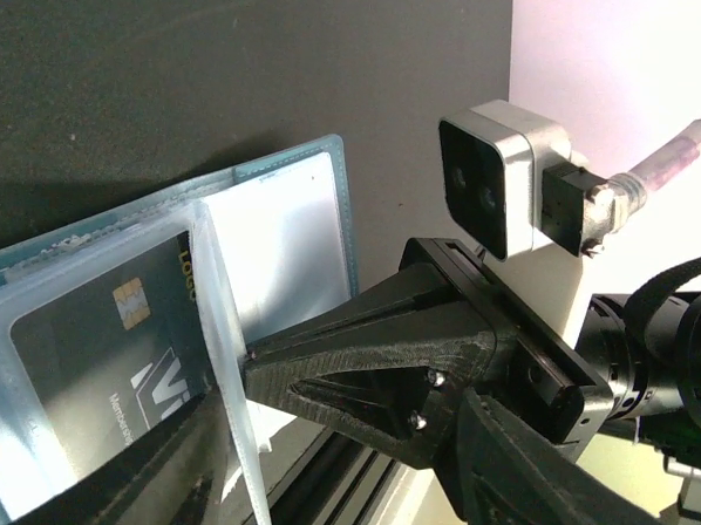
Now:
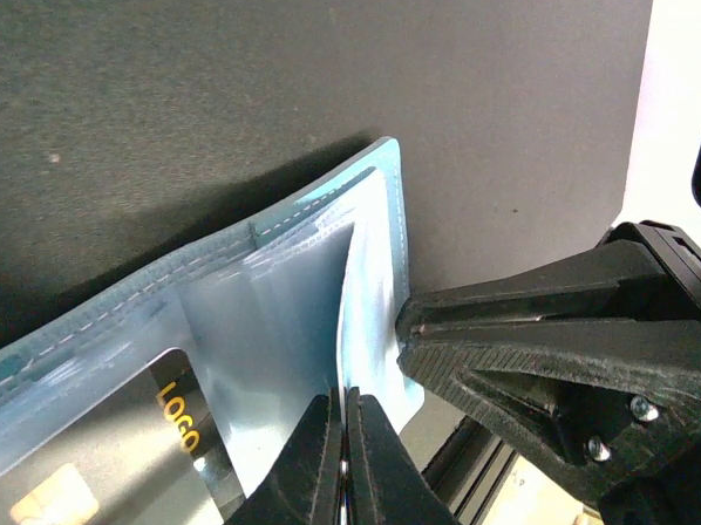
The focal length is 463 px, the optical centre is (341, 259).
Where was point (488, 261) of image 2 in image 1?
[380, 243]
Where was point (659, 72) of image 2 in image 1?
[522, 98]
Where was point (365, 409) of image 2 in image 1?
on the gripper
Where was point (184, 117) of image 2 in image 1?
[149, 116]
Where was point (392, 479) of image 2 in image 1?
on the gripper
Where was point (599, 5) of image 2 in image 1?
[460, 44]
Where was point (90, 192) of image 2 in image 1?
[93, 161]
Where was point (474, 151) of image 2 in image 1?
[360, 153]
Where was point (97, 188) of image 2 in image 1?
[97, 158]
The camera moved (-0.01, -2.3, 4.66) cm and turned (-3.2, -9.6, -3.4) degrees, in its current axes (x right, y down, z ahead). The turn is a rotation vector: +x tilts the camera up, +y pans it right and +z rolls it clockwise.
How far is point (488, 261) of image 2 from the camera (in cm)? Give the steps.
Same point in image 1: (380, 243)
Lens distortion: small
Corrected for the turn = (380, 243) rotated by (3.2, 9.6, 3.4) degrees = (462, 221)
Disparity in y = 221 - 261 = -40 px
Pixels from centre = 221 - 259 = -38 px
Depth = (focal length × move down - pixels from centre × move ahead) / disparity = (463 × (-2.3) - (-38) × 4.66) / (-40) = (-1064.9 - (-177.08)) / (-40) = -887.82 / (-40) = 22.2 cm
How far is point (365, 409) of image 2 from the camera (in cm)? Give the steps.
Same point in image 1: it moves with the camera, so can't triangulate
Estimated depth ≈ 8.3 cm
